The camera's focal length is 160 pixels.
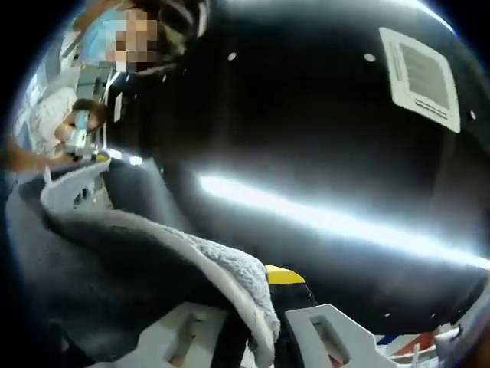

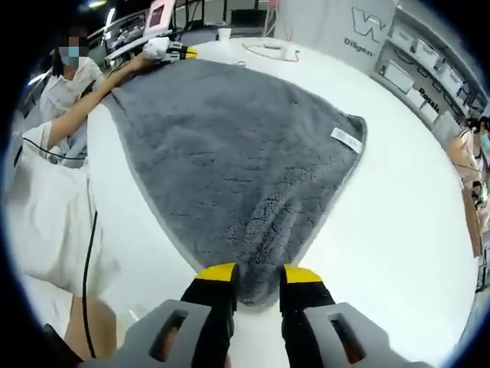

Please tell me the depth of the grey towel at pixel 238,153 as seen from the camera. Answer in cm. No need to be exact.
18 centimeters
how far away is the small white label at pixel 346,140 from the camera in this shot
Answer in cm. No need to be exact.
21 centimeters
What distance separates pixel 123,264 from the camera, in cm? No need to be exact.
11 centimeters
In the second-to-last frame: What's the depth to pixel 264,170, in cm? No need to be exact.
187 centimeters
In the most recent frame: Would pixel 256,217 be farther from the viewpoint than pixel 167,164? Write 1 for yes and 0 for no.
0
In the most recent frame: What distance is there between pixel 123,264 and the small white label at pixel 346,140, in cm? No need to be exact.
32 centimeters
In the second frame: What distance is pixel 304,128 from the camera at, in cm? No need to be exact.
21 centimeters
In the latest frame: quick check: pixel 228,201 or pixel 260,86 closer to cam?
pixel 228,201
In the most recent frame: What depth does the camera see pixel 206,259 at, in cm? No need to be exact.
12 centimeters
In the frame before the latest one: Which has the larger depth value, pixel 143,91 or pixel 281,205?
pixel 143,91
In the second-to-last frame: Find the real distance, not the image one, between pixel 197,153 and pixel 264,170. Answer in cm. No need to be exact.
109 centimeters
